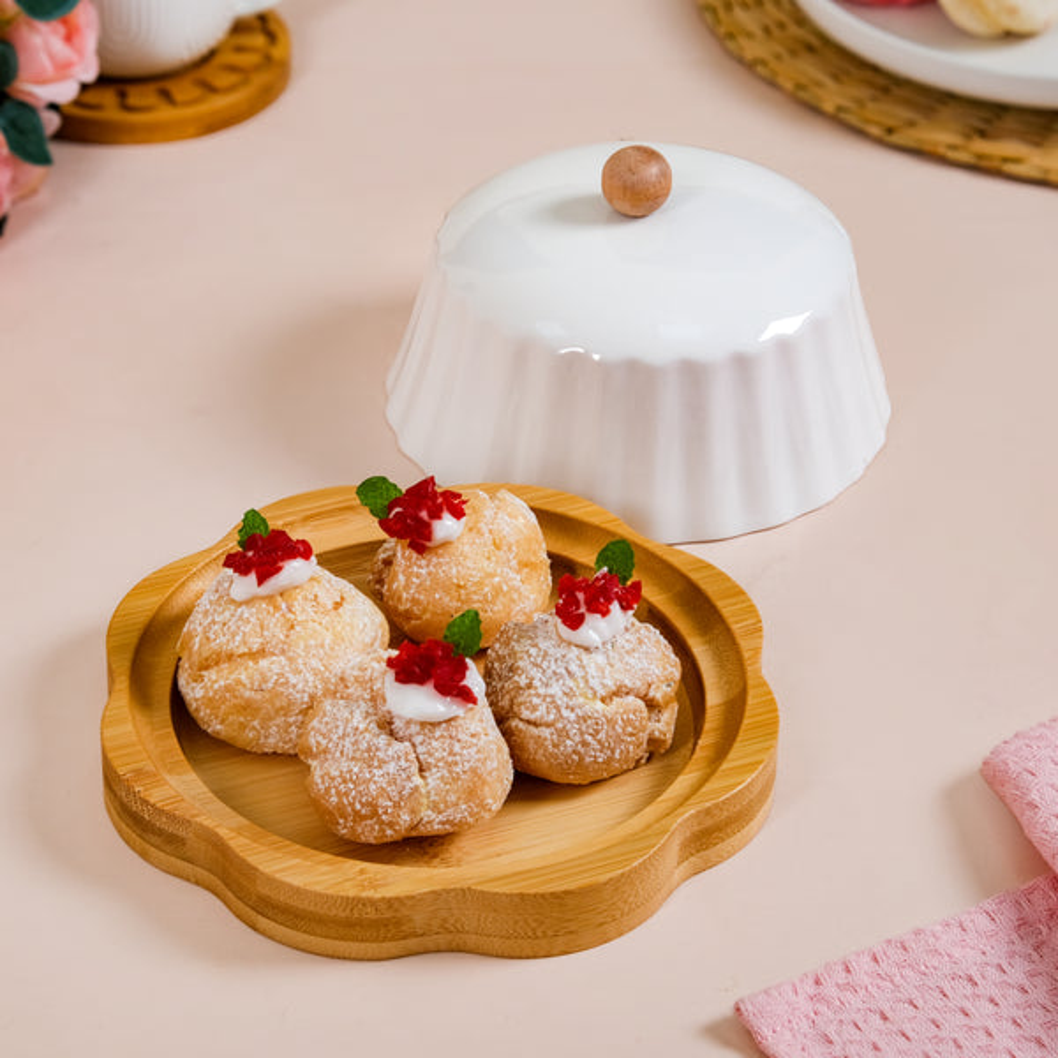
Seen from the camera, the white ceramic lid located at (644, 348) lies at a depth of eighty-four centimetres.
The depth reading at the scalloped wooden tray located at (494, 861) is seventy-four centimetres.
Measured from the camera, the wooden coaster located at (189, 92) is one hundred fifteen centimetres away.
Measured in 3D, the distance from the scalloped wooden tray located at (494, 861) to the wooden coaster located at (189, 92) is fifty-four centimetres.
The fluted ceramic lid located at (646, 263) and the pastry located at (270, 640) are twenty centimetres apart.
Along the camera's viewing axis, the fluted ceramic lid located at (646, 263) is eighty-five centimetres out.
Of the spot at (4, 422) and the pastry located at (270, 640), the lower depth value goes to the pastry located at (270, 640).
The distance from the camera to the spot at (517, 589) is eighty centimetres.
